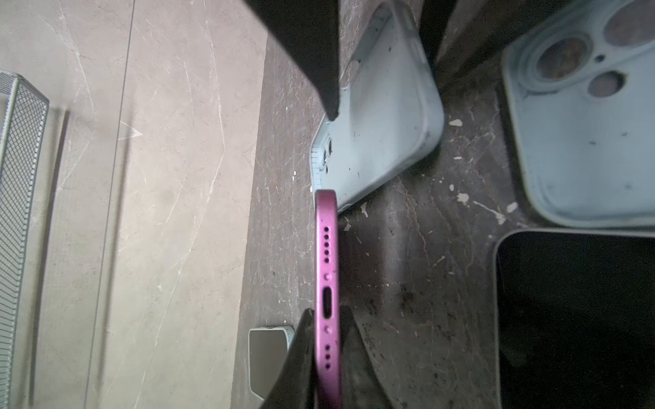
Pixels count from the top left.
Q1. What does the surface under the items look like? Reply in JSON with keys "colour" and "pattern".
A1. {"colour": "dark grey-brown", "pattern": "marble-like veins"}

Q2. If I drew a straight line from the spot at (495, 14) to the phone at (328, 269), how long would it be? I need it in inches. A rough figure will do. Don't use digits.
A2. three inches

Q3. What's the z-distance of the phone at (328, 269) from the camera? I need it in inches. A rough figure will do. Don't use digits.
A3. three inches

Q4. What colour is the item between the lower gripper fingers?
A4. Pink-purple

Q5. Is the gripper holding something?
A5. Yes, it is holding a thin item with a port on its edge.

